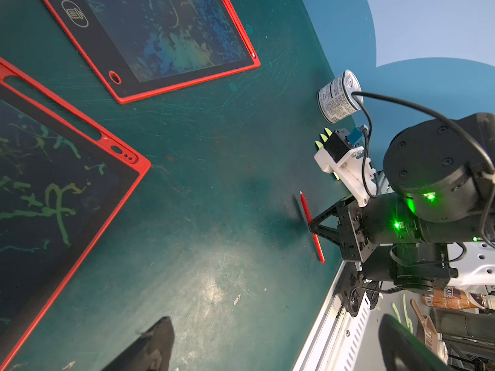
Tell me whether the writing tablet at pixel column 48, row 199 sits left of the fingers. Yes
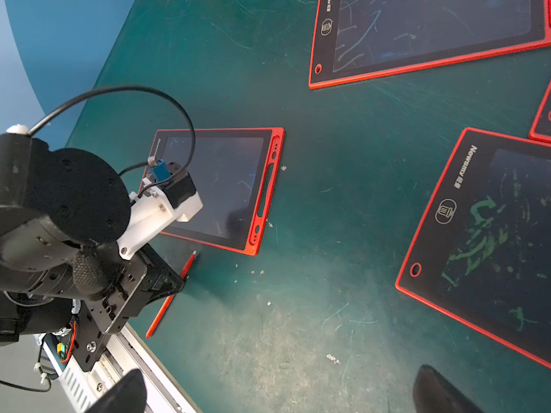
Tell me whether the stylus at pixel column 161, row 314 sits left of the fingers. Yes
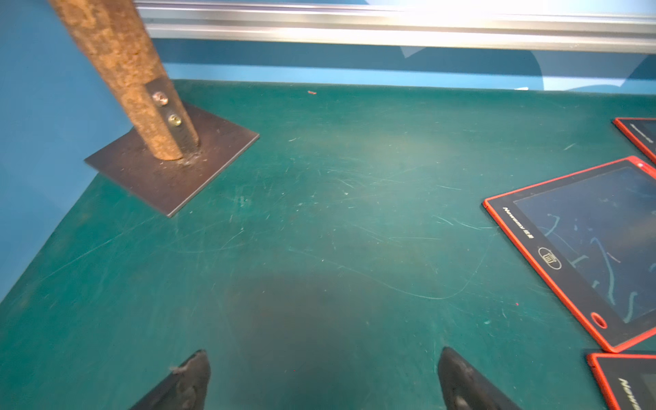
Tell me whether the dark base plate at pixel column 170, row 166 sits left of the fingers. Yes
